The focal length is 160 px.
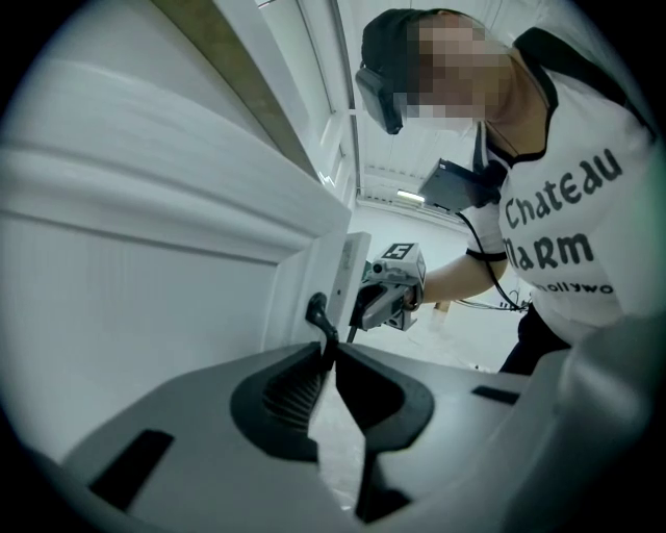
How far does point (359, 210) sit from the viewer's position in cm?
421.9

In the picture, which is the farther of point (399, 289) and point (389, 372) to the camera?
point (399, 289)

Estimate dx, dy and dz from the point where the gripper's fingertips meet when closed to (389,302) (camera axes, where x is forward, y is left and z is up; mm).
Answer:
(97, -74, 3)

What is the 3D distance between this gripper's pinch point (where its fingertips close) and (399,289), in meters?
0.15

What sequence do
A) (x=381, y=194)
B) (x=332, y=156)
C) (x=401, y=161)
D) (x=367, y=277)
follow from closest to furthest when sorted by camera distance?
(x=367, y=277) → (x=332, y=156) → (x=401, y=161) → (x=381, y=194)

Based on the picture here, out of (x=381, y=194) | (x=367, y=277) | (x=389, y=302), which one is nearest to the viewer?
(x=389, y=302)

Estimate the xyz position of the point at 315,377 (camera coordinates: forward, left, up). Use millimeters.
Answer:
(99, 11, -80)

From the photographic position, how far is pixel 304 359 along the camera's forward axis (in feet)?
0.29

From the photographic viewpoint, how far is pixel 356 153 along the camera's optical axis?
2.58 meters

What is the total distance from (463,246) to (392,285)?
5199 mm

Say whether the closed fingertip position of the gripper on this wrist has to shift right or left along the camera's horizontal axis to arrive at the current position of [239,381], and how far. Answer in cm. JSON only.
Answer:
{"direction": "left", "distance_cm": 4.7}

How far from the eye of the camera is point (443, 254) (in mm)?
3811

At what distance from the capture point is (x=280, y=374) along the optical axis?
6.7 centimetres

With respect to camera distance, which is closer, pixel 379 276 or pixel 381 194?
pixel 379 276

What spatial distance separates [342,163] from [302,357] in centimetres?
323.1

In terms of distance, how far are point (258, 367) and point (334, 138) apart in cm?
228.5

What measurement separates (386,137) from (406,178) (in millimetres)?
1169

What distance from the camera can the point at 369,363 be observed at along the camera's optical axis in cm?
7.3

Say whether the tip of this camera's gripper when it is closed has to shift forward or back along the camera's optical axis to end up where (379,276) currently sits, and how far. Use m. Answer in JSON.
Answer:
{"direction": "forward", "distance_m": 0.159}

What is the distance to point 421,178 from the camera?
2900 mm

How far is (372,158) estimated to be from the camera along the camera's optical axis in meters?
2.76

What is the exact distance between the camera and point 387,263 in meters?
0.26

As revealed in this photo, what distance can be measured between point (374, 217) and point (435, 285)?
4.21m

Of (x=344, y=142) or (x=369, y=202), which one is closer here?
(x=344, y=142)

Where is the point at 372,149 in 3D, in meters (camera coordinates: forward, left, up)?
(2.484, -0.770, 2.176)

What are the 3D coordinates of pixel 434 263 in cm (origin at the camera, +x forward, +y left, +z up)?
(380.6, -281.0, 5.6)

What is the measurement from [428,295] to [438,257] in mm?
4467
